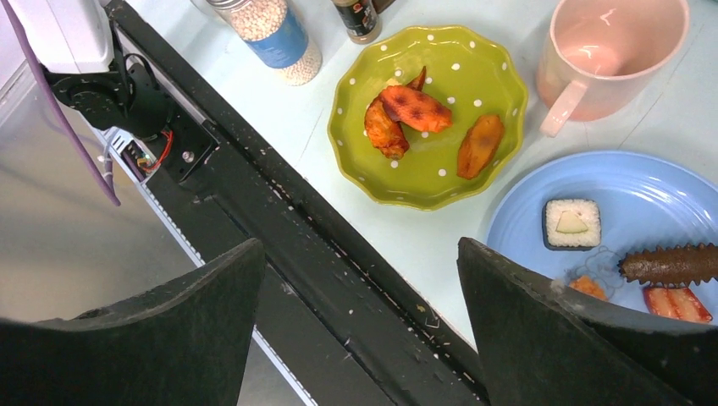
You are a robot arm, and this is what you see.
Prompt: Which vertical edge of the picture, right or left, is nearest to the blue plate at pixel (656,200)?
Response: Right

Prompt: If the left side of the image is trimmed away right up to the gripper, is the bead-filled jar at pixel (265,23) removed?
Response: Yes

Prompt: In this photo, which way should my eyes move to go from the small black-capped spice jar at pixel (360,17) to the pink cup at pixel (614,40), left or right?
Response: Right

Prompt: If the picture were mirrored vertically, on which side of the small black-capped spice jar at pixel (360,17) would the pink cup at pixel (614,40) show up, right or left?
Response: Right

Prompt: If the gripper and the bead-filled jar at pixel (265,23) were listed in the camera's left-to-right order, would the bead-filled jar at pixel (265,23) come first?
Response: Yes

